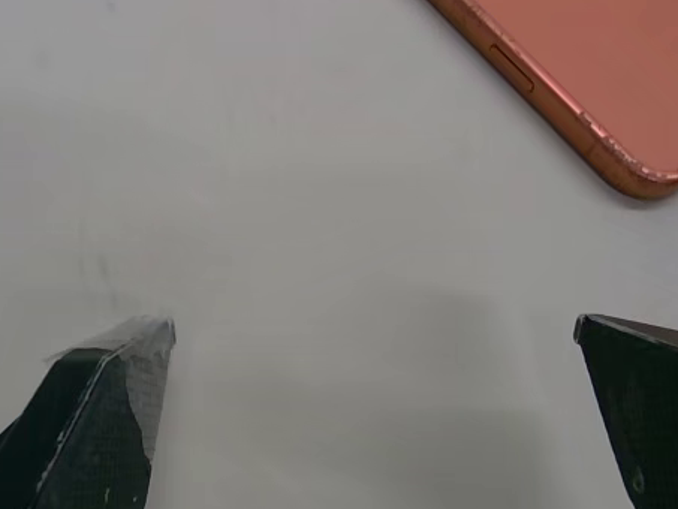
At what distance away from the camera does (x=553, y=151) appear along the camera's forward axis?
0.543 feet

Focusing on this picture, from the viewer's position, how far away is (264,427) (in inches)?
4.44

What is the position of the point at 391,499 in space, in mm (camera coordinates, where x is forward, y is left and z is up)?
(108, -10, -46)

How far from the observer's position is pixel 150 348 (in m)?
0.087

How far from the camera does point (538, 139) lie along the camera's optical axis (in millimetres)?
167

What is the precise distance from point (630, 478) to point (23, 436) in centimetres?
8.0

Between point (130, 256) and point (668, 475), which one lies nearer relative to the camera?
point (668, 475)

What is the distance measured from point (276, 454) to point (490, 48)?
0.130 meters

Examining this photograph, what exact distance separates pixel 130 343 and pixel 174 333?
37 mm

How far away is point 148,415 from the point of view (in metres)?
0.084

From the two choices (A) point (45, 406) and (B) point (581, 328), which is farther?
(B) point (581, 328)

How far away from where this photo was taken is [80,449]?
61 mm

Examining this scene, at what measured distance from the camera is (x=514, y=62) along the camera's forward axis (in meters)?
0.168

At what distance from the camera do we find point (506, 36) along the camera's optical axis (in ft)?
0.558

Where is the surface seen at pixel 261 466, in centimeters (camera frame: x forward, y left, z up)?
(10.9, 1.5, -4.1)

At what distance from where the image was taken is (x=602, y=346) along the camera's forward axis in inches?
3.68

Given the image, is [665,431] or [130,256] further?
[130,256]

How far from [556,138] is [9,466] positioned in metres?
0.155

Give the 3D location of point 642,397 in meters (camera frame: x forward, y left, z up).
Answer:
(0.081, -0.042, -0.020)
